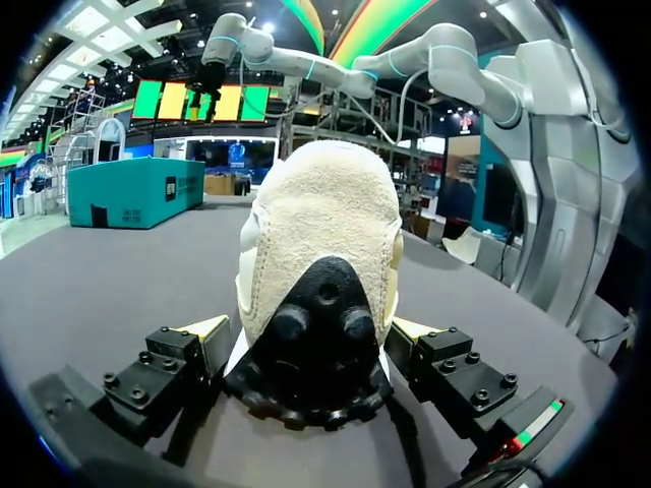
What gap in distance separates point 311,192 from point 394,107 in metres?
2.78

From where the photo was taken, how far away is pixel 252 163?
4.95 metres

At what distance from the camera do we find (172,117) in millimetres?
3447

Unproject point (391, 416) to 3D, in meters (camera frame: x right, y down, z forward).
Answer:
(0.039, 0.092, 0.082)

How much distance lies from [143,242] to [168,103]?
17.818ft

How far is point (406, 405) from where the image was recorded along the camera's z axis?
3.49 inches

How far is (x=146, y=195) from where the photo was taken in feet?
0.99

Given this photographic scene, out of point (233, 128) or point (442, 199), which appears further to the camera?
point (233, 128)

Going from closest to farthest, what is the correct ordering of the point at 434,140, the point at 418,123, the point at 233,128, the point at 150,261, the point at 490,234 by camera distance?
1. the point at 150,261
2. the point at 490,234
3. the point at 418,123
4. the point at 434,140
5. the point at 233,128

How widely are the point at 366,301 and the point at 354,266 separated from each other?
1.1 cm

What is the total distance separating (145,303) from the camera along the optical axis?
0.14 m

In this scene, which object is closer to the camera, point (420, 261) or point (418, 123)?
point (420, 261)

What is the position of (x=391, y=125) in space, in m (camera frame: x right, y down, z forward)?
(0.887, -1.439, 2.242)

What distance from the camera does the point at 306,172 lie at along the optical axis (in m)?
0.06

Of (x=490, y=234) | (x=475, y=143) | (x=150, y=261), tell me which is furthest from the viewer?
(x=475, y=143)

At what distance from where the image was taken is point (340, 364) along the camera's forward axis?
61 millimetres

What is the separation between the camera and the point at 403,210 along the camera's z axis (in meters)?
2.75

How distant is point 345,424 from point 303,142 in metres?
2.52

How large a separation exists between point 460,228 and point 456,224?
0.12 metres

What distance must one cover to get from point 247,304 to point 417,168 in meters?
2.99

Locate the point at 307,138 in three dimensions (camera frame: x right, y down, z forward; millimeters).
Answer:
(-120, -1165, 2201)

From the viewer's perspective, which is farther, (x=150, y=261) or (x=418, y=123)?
(x=418, y=123)

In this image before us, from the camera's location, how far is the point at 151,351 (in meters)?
0.06
